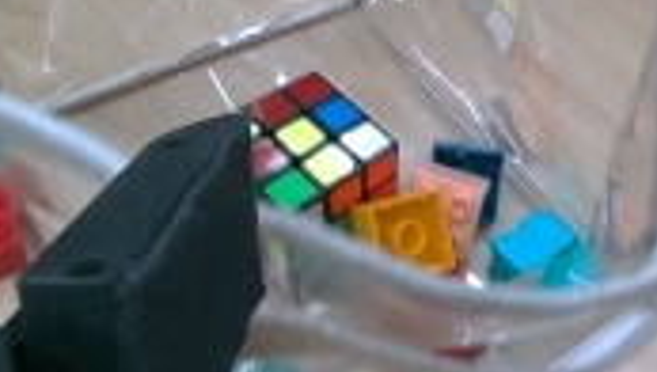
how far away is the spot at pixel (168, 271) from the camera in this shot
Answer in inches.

3.0 in

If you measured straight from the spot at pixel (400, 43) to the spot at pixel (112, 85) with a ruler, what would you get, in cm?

14.8 cm

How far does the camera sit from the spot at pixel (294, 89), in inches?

13.6 in

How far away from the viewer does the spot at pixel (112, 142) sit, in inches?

15.8 in

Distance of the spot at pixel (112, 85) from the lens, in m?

0.419 m

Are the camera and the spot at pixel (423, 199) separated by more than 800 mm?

No

